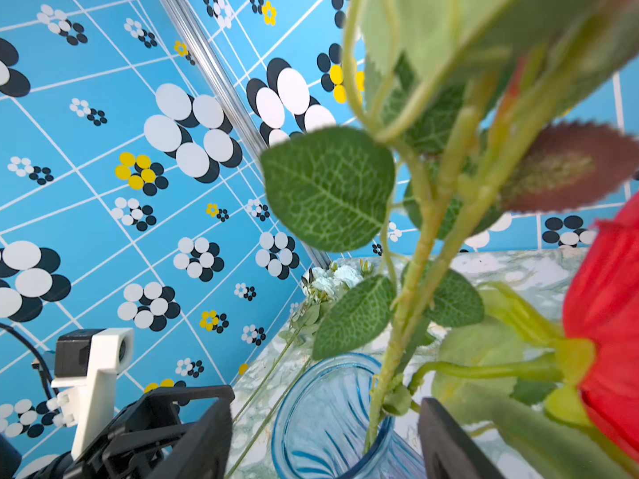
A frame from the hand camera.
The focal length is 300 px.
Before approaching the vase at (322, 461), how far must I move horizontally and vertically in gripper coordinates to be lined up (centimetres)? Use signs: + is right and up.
(0.3, -16.2)
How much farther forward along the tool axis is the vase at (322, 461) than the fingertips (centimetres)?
7.8
